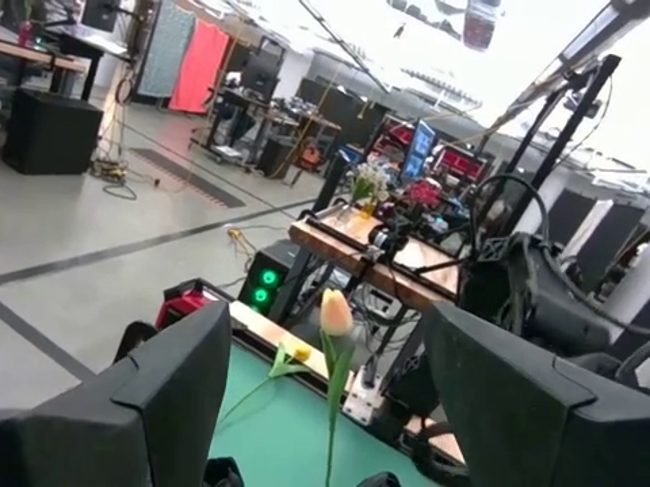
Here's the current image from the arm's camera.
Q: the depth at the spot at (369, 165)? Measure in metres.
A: 2.13m
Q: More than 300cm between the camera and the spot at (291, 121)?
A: Yes
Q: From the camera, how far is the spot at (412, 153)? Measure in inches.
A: 126in
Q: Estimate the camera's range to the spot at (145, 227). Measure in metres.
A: 3.16m
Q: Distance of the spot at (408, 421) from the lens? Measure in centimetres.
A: 78cm
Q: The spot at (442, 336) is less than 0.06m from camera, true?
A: No
